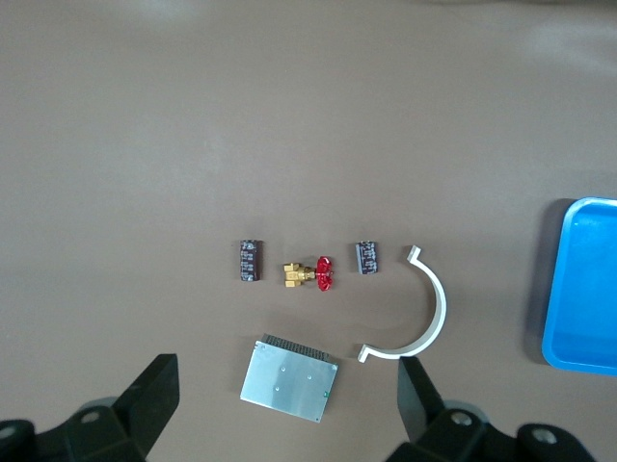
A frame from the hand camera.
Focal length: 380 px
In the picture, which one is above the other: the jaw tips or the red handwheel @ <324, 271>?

The red handwheel @ <324, 271>

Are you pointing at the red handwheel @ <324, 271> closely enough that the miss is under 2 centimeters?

No

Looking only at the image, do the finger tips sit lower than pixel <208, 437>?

No

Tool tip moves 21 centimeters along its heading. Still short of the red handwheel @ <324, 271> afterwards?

Yes

